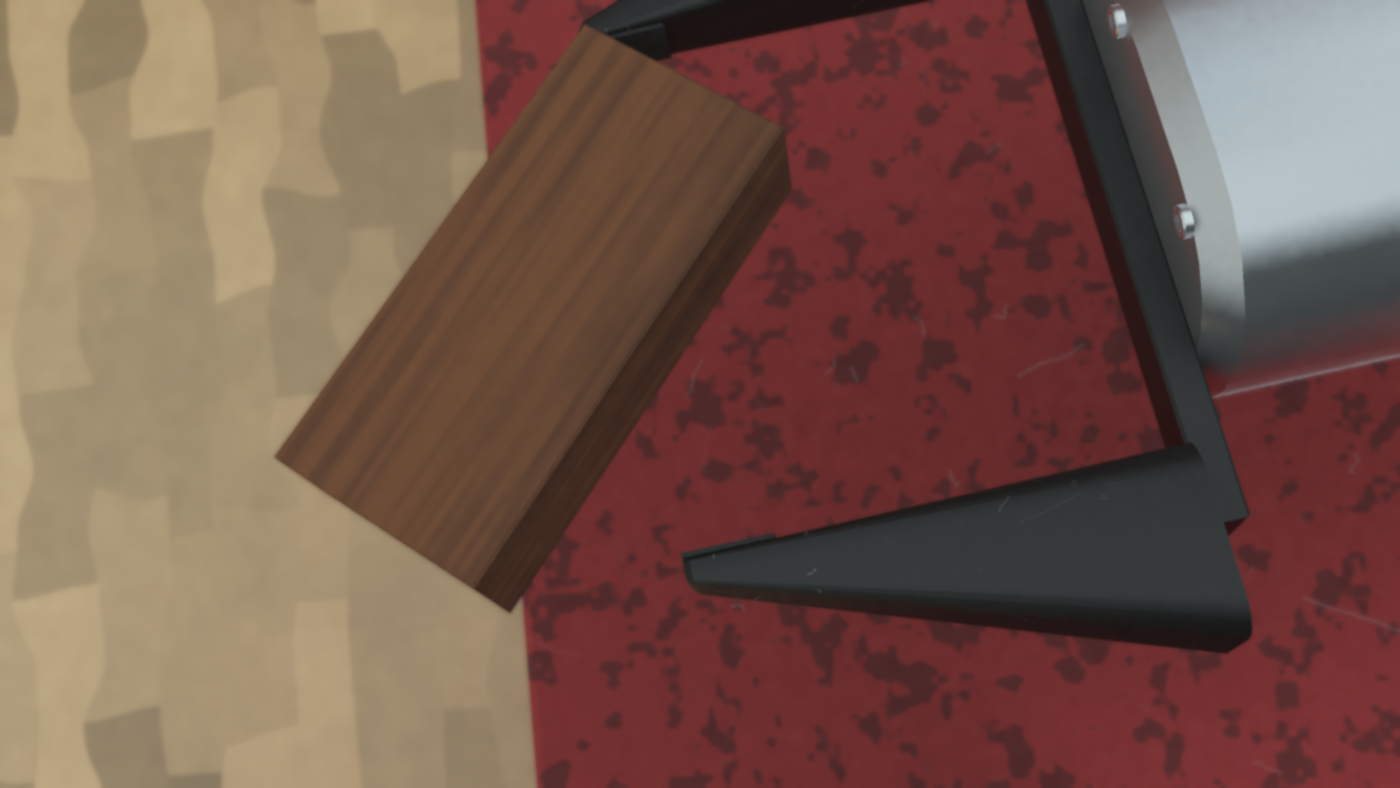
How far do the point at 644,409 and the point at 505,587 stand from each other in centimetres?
3.8

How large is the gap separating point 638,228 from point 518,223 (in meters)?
0.019

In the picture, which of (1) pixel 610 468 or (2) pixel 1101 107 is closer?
(2) pixel 1101 107

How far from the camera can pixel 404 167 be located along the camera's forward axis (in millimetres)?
1097

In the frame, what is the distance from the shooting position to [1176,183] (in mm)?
217

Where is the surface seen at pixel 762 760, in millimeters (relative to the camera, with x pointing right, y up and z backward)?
(14, -83, -340)

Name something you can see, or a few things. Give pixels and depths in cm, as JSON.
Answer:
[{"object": "block", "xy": [544, 315], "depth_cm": 23.3}]

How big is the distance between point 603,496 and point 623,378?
0.404ft

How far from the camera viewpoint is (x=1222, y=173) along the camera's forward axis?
0.689ft

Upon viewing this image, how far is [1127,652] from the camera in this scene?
0.345 metres

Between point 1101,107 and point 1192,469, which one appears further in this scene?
point 1101,107

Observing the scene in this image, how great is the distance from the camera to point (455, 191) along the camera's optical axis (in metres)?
1.093

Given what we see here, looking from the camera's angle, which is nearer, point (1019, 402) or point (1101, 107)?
point (1101, 107)

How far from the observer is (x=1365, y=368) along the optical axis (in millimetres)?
358

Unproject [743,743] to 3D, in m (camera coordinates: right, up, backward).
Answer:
(0.010, -0.080, -0.341)

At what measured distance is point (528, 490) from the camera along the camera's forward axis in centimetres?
22.5

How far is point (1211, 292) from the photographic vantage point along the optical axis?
21.6cm

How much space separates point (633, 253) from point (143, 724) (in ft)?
2.949
